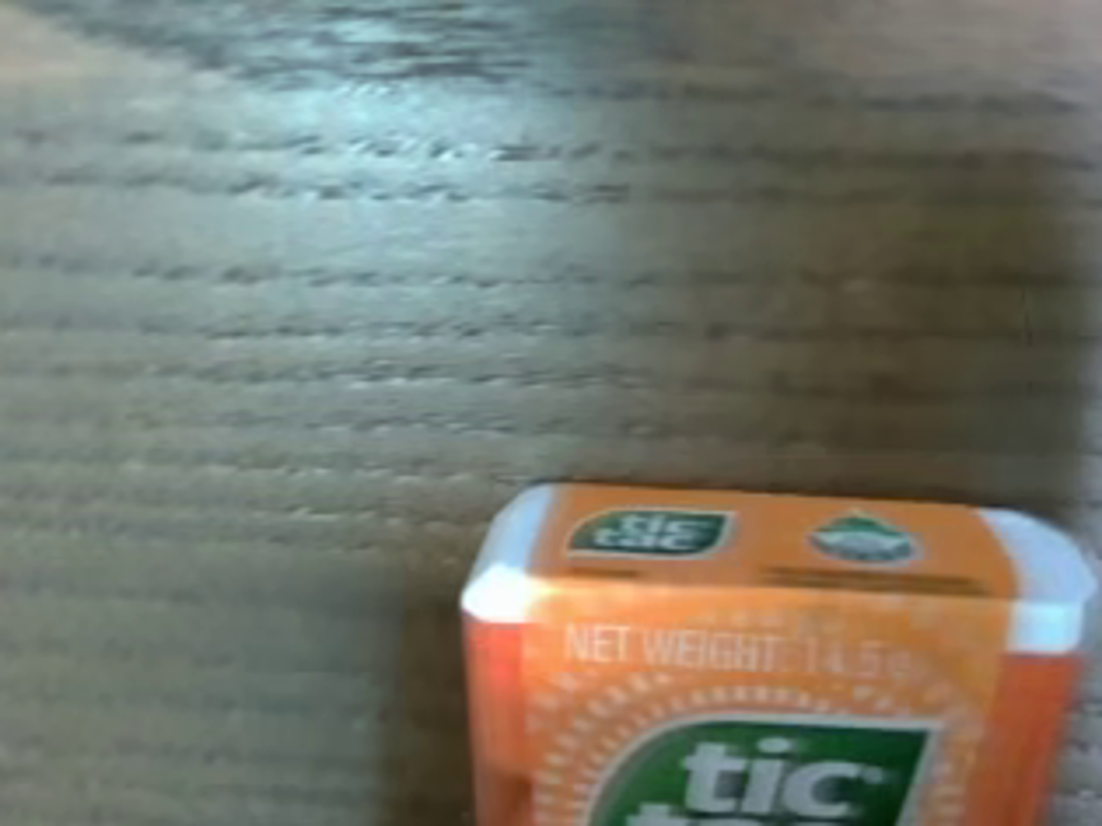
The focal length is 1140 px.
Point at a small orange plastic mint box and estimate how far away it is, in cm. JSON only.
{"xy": [774, 670], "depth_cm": 6.9}
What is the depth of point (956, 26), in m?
0.068
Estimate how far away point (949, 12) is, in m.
0.068
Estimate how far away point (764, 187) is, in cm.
7.3
